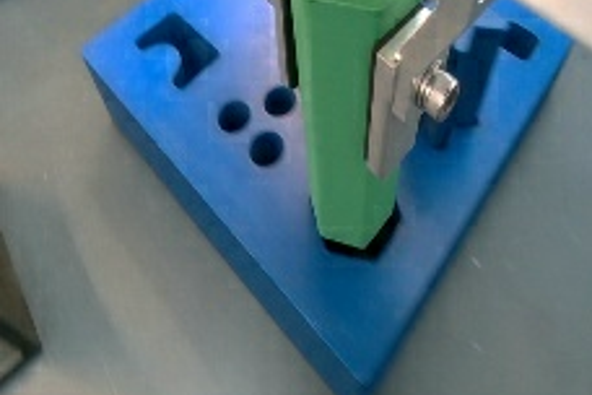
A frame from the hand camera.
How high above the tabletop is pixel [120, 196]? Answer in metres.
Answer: 0.000 m.
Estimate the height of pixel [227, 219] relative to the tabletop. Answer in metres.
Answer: 0.049 m.
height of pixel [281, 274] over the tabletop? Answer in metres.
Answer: 0.049 m.
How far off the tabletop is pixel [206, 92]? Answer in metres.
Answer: 0.049 m.
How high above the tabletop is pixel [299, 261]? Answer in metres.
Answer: 0.049 m.
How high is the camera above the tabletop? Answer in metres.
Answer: 0.217 m.
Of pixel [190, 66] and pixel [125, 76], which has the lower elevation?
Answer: Pixel [190, 66].
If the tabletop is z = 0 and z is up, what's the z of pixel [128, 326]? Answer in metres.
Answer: 0.000 m.
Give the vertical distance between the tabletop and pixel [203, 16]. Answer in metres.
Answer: 0.049 m.
